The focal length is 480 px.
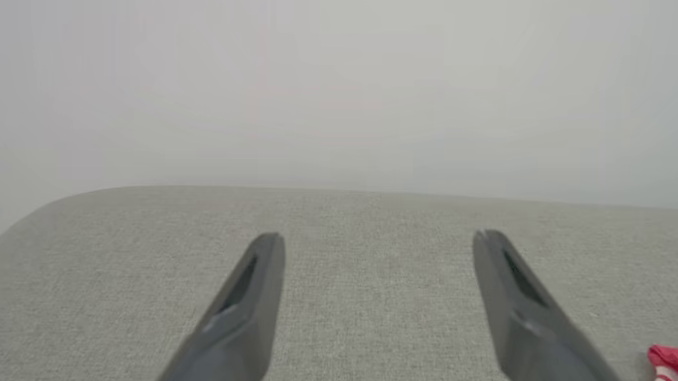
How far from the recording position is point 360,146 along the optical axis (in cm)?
59.6

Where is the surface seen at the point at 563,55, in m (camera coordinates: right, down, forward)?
(0.259, -0.157, 0.526)

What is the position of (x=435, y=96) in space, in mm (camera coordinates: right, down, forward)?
(114, -113, 557)

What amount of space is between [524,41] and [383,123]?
0.19 meters

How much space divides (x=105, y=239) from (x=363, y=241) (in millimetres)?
190

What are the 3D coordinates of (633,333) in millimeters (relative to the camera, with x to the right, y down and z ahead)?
(172, 85, 267)

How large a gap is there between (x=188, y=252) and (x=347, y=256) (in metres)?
0.11

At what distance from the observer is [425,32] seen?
0.52 meters

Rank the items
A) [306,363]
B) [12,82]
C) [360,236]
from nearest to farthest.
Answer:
[306,363] < [360,236] < [12,82]

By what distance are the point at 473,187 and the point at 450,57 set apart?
180 mm

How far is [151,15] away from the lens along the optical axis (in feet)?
1.71

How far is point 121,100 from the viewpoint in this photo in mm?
577

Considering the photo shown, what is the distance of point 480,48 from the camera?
0.53 meters

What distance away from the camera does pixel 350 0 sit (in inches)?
19.79

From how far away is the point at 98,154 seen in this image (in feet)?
2.02

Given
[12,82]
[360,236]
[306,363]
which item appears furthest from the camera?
[12,82]

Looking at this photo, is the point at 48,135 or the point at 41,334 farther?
the point at 48,135

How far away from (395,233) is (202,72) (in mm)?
331

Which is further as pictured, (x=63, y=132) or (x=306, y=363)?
(x=63, y=132)

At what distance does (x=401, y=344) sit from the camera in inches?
10.26

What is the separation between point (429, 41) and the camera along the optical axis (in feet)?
1.72

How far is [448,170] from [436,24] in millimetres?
188

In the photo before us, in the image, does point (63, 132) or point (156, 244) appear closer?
point (156, 244)
